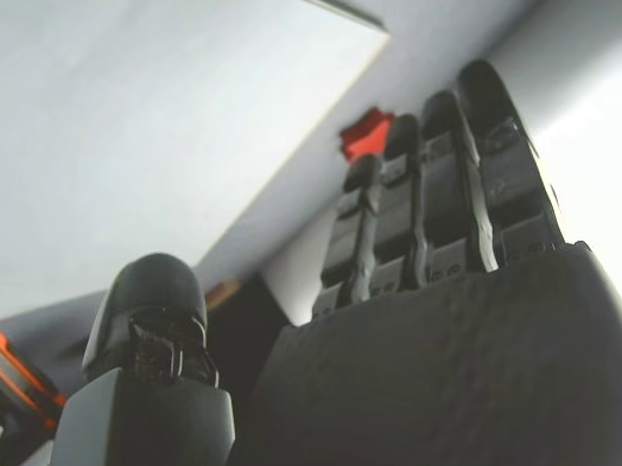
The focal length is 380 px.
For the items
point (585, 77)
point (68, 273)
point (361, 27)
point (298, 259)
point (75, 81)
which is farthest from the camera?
point (298, 259)

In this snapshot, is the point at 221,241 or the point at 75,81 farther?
the point at 221,241

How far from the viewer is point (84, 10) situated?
117mm

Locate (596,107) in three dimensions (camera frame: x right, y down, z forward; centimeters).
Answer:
(25.0, -11.1, 30.6)

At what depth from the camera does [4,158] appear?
151mm

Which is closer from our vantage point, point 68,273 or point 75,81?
point 75,81

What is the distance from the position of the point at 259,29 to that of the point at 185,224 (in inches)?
6.68

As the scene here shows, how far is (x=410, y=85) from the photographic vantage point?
30.2 cm

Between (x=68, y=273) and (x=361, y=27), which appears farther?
(x=68, y=273)

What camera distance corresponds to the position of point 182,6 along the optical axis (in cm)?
13.2

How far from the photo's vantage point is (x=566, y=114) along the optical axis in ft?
1.055

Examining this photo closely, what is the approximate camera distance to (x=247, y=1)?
5.64 inches

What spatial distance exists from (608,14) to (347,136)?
240 millimetres

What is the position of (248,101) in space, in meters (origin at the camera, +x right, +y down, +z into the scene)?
(-0.031, -0.067, 0.199)

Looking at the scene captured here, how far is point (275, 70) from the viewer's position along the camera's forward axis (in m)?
0.188

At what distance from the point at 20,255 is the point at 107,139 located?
9.0 cm

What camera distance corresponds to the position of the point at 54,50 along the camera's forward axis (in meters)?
0.123

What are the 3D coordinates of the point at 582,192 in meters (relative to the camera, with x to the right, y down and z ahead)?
(0.253, -0.038, 0.331)

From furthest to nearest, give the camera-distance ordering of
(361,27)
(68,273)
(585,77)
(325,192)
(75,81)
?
(325,192) > (585,77) > (68,273) > (361,27) > (75,81)

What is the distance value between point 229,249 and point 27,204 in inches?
9.41

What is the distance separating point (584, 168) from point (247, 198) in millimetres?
303

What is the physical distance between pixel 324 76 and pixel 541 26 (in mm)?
237

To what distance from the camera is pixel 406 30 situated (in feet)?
0.744
